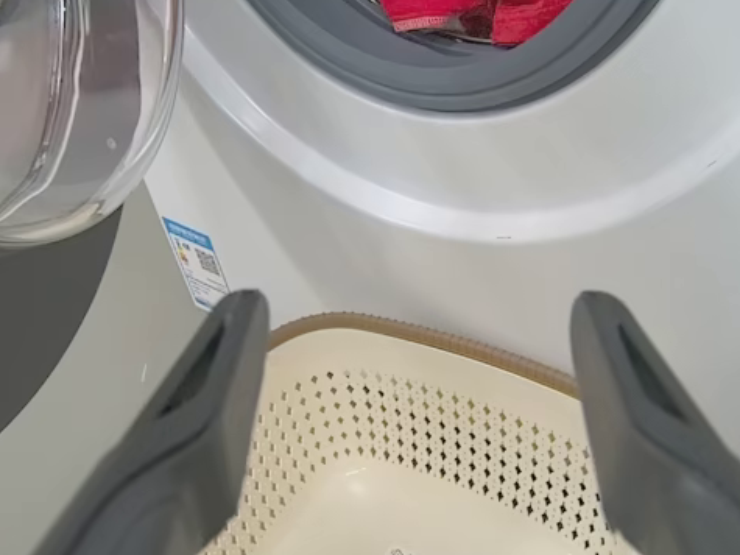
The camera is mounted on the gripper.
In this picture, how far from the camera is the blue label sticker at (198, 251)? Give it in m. About 0.708 m.
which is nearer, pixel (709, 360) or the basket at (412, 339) Pixel (709, 360).
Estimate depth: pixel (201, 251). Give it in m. About 0.704 m.
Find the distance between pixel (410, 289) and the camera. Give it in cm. About 54.3 cm.
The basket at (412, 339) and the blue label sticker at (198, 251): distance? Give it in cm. About 25.6 cm.
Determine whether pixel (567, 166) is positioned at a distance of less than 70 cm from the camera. Yep.
